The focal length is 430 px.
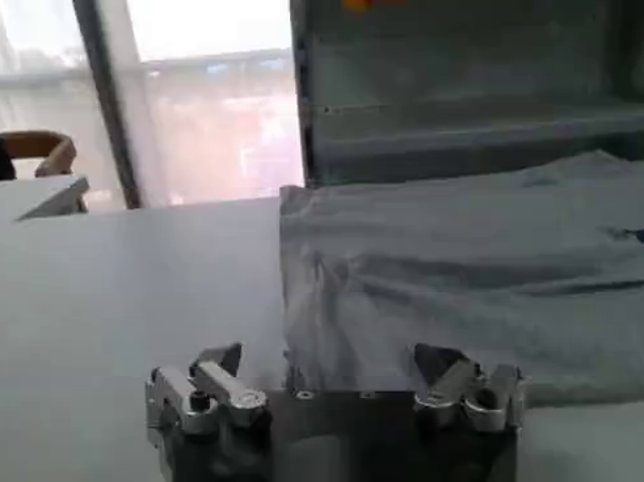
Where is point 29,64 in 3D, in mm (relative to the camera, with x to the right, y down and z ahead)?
(-1049, -633, 1501)

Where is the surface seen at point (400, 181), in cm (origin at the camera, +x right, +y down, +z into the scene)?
(25.2, -19.2, 141.4)

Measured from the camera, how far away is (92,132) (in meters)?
1.597

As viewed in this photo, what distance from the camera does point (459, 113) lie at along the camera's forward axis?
118.5 cm

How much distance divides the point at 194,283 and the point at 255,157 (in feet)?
4.391

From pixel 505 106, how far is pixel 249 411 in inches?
50.51

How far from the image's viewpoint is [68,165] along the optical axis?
127.1 centimetres

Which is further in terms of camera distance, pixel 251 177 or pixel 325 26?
pixel 251 177

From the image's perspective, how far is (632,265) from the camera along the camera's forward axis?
30.5cm

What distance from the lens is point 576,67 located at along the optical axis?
4.392 ft

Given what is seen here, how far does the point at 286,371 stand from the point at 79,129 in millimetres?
1703

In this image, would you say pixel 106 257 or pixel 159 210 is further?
pixel 159 210

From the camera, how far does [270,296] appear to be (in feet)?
0.985

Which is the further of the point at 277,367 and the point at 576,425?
the point at 277,367

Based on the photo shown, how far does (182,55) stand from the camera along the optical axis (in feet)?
4.833

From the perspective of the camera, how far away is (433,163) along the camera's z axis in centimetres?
139.4

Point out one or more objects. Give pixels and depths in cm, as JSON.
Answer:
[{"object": "shirt", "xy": [472, 277], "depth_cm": 30.4}]

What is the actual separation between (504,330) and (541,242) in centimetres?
12.7
